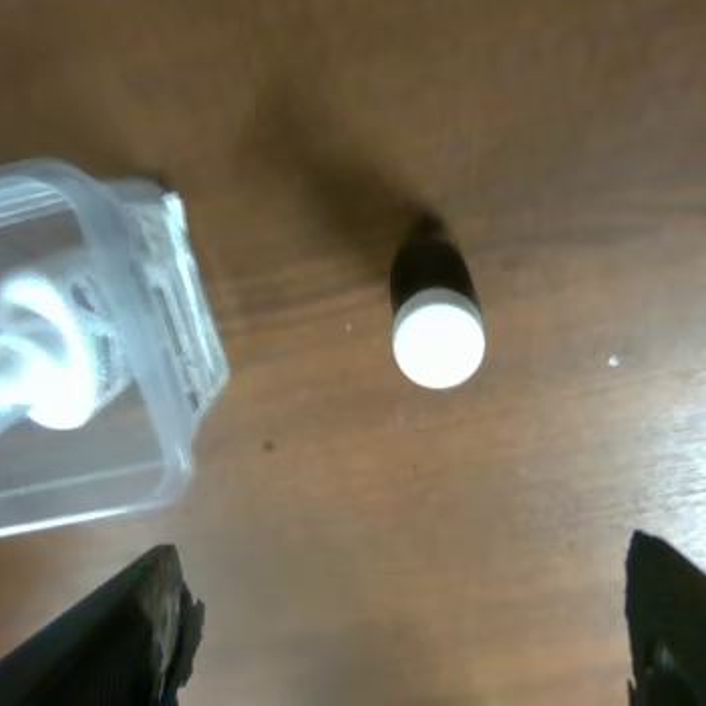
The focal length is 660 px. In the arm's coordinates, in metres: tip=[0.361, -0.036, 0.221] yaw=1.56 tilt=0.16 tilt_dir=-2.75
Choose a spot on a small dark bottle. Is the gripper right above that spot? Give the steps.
Small dark bottle: at (439, 336)
Where the gripper would land: (404, 348)
Gap right in the image: about 0.011 m
Gap up in the image: about 0.004 m
Image right, in the arm's axes = (cos(yaw), sin(yaw)) = (cos(1.56), sin(1.56)) = (0.011, 1.000)
Image up, in the arm's axes = (-sin(yaw), cos(yaw)) = (-1.000, 0.011)
Move = gap right * image right + gap up * image up = 0.011 * (0.011, 1.000) + 0.004 * (-1.000, 0.011) = (-0.004, 0.011) m
Goal = tip + move = (0.361, -0.036) + (-0.004, 0.011) = (0.357, -0.025) m
Distance to move = sqrt((-0.004)^2 + 0.011^2) = 0.012 m
Lined up (within 0.02 m)? 0.012 < 0.02, so yes
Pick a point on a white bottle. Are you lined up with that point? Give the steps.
White bottle: at (37, 371)
Where the gripper would land: (404, 348)
Gap right in the image: about -0.124 m
Gap up in the image: about -0.010 m
Image right, in the arm's axes = (cos(yaw), sin(yaw)) = (cos(1.56), sin(1.56)) = (0.011, 1.000)
Image up, in the arm's axes = (-sin(yaw), cos(yaw)) = (-1.000, 0.011)
Move = gap right * image right + gap up * image up = -0.124 * (0.011, 1.000) + (-0.010) * (-1.000, 0.011) = (0.009, -0.124) m
Goal = tip + move = (0.361, -0.036) + (0.009, -0.124) = (0.370, -0.160) m
Distance to move = sqrt(0.009^2 + (-0.124)^2) = 0.124 m
Lined up (within 0.02 m)? 0.124 >= 0.02, so no
